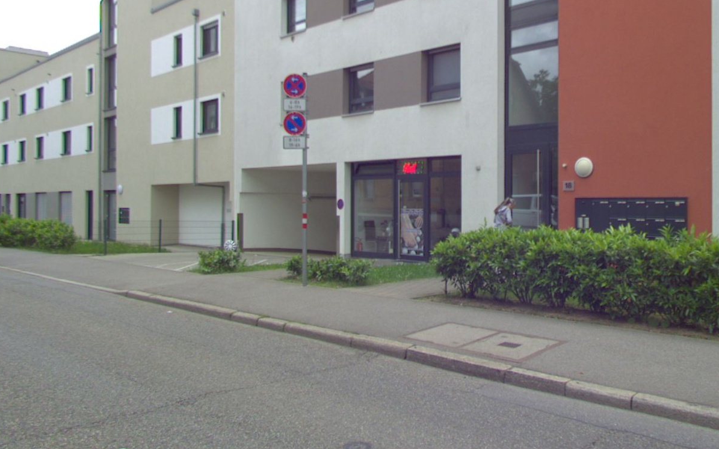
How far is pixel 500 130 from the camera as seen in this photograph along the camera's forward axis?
531 inches

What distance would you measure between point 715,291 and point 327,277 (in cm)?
689

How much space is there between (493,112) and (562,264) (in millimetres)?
6695

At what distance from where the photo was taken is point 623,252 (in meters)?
6.79

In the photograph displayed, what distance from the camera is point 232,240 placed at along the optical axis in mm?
24565

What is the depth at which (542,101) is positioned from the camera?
48.6ft

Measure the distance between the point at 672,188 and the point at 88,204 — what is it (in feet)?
95.6

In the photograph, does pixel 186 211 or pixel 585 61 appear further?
pixel 186 211

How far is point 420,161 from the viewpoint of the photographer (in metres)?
18.7

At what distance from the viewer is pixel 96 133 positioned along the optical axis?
31025mm

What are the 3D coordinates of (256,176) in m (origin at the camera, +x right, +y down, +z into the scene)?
(-3.59, -1.67, 21.75)

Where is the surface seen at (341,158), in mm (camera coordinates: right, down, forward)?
(-477, -1866, 17397)

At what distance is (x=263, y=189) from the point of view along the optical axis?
2197cm

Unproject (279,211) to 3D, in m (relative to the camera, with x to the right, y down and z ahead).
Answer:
(-2.85, -0.47, 22.48)

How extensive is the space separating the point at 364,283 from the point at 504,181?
466 cm

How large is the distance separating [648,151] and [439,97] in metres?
5.72

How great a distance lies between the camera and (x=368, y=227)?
1801 cm

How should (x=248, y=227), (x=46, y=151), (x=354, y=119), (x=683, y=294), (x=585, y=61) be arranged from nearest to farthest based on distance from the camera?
(x=683, y=294)
(x=585, y=61)
(x=354, y=119)
(x=248, y=227)
(x=46, y=151)

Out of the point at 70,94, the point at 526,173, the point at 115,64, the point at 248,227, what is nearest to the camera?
the point at 526,173

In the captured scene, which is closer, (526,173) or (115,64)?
(526,173)

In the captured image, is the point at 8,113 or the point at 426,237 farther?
the point at 8,113

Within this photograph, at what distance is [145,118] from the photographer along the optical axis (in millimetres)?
26971

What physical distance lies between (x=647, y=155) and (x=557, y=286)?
477 cm
